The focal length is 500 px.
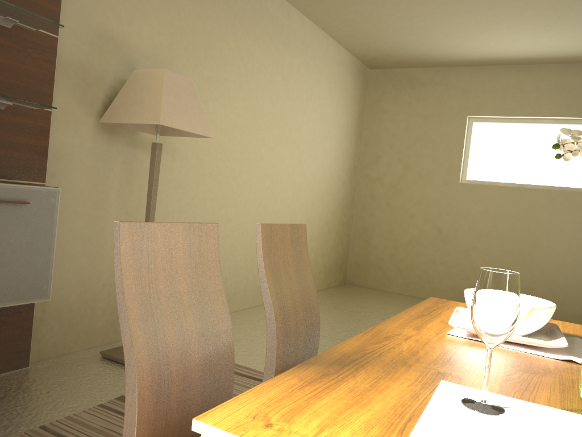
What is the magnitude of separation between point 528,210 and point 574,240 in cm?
58

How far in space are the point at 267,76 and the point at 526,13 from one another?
2415 millimetres

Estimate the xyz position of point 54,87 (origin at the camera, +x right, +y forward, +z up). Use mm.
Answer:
(-1330, 2838, 734)

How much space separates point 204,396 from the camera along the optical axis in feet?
4.10

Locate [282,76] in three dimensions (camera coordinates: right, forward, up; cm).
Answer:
(-9, 495, 139)

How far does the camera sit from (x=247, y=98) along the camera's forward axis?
4.48 m

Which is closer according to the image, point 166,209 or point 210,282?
point 210,282

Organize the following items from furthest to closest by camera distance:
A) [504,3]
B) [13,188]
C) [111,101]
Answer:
1. [504,3]
2. [111,101]
3. [13,188]

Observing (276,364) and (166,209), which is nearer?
(276,364)

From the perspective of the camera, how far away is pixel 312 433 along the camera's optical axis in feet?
2.26

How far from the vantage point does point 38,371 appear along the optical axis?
9.20ft

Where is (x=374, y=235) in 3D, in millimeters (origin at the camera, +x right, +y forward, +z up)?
(1138, 6887, -229)

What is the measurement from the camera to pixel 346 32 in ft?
18.3

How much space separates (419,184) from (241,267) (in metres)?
2.99

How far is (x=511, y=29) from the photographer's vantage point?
4978mm

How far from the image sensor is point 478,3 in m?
4.45

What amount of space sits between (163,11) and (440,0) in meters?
2.46

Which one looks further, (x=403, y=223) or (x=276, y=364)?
(x=403, y=223)

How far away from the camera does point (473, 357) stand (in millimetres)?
1157

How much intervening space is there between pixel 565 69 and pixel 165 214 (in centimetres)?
490

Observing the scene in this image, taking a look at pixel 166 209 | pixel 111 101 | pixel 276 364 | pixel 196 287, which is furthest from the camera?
pixel 166 209

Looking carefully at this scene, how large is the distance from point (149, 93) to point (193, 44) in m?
1.03

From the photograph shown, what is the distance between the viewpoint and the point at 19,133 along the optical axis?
2644mm
